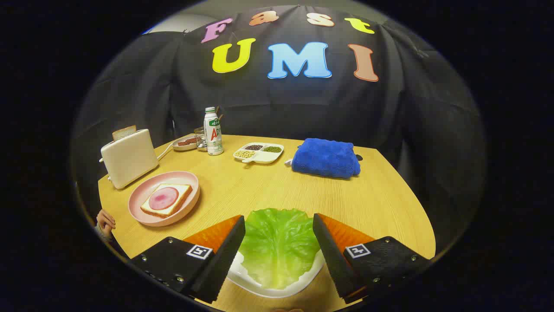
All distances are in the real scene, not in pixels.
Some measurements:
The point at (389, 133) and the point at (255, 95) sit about 0.73 meters from each other.
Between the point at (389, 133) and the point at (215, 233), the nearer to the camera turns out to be the point at (215, 233).
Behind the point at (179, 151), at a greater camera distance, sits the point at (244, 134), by 0.24 meters.
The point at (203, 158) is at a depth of 0.44 meters.
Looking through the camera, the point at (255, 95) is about 0.62 meters away.
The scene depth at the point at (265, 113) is 0.66 meters.
